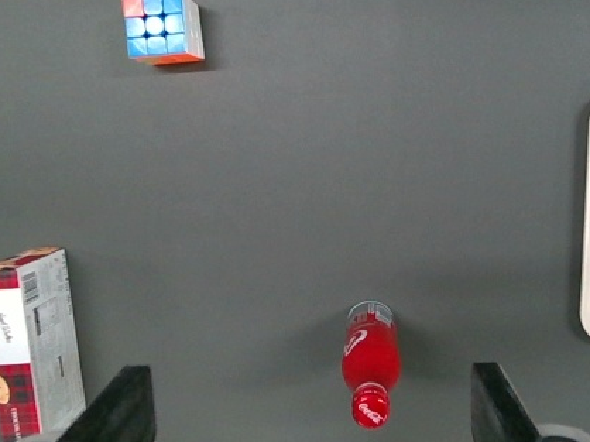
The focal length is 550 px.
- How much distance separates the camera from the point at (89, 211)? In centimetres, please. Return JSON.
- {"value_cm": 60.3}
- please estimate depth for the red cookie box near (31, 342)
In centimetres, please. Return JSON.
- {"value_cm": 55.7}
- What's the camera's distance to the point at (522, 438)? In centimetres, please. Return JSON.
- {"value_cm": 11.0}
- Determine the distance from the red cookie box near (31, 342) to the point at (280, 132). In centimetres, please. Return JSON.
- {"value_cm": 31.5}
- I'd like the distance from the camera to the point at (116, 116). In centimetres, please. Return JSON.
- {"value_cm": 58.2}
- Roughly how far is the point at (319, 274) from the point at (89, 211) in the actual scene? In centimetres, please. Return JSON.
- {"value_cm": 25.3}
